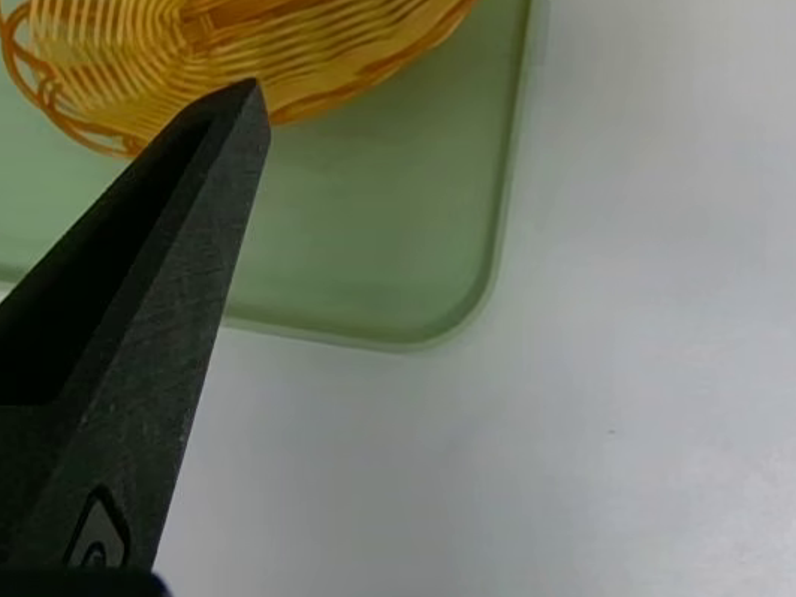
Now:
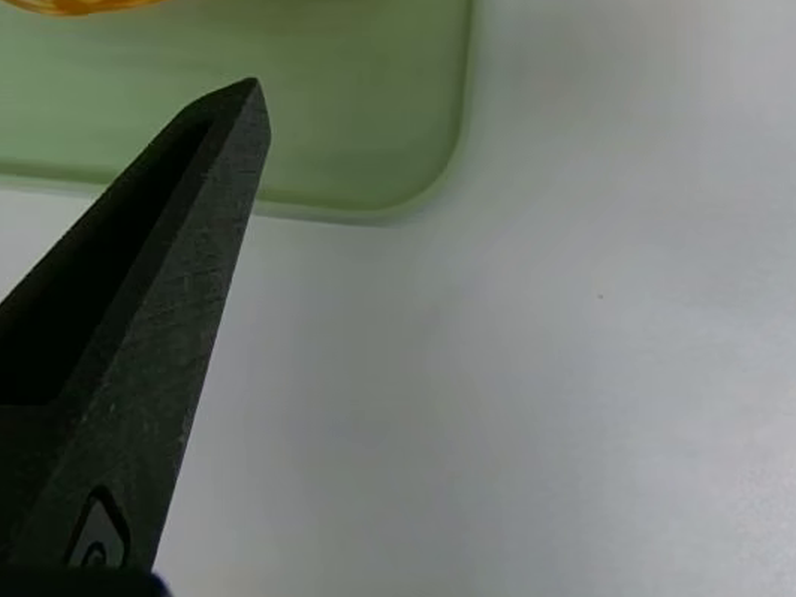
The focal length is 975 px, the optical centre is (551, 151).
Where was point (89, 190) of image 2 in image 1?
hidden
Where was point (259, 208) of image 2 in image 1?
[296, 333]
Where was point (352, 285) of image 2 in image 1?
[379, 410]
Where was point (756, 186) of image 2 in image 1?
[763, 337]
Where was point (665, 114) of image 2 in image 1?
[680, 264]
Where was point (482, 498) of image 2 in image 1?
out of view
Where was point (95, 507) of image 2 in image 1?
on the gripper
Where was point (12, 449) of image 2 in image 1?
on the gripper
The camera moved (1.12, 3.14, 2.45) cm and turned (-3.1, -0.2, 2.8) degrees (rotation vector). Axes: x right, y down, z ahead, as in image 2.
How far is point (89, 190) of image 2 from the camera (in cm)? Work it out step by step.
Match in image 1: hidden, so can't triangulate
Depth by eye: about 33.3 cm
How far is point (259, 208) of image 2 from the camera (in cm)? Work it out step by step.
Match in image 1: (296, 333)
Lens distortion: small
With the camera's turn undone = (296, 333) rotated by (3.1, 0.2, -2.8) degrees = (310, 291)
Shift in y = 291 - 208 = 83 px
Pixels from centre = 291 - 151 = 140 px
Depth = (focal length * move down - pixels from centre * move ahead) / shift = (975 * 3.14 - 140 * 2.45) / 83 = (3061.5 - 343) / 83 = 2718.5 / 83 = 32.8 cm
